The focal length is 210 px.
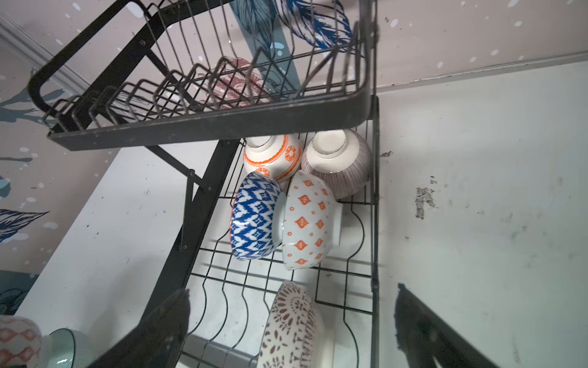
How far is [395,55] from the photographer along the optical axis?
0.393m

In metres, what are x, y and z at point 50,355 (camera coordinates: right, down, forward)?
(-0.352, 0.236, 0.299)

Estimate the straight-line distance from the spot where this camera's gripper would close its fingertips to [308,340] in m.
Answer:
0.116

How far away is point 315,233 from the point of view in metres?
0.212

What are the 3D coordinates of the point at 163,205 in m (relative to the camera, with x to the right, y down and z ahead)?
(-0.294, 0.052, 0.467)

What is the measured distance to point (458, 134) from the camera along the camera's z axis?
317mm

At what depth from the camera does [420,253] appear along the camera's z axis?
10.31 inches

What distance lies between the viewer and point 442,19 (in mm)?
335

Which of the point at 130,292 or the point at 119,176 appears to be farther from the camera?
the point at 119,176

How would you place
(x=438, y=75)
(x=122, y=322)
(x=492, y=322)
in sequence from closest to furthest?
(x=492, y=322), (x=122, y=322), (x=438, y=75)

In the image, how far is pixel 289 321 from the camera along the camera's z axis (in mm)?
180

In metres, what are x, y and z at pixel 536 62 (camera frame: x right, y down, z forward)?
(0.402, -0.184, 0.340)

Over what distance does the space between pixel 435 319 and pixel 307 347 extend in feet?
0.462

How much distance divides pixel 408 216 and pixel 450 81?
0.849ft

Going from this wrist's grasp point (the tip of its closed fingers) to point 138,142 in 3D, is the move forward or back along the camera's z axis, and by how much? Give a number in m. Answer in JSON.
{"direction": "forward", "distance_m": 0.055}

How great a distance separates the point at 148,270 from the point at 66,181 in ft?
1.483

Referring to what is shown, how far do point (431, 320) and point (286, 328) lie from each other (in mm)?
138

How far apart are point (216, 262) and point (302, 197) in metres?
0.225

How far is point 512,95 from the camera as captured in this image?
0.318 metres

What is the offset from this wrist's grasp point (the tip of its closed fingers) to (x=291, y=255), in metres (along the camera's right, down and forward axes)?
(0.000, 0.023, 0.123)

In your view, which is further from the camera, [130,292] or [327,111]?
[130,292]

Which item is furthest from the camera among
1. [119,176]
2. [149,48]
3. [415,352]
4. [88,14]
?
[119,176]

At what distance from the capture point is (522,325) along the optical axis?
0.673 ft

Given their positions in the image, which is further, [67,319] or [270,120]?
[67,319]

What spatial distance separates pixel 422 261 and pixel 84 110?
1.316ft

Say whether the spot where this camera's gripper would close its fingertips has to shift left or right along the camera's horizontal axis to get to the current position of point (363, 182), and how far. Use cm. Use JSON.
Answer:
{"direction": "right", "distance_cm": 10.0}

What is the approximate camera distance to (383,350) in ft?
0.756
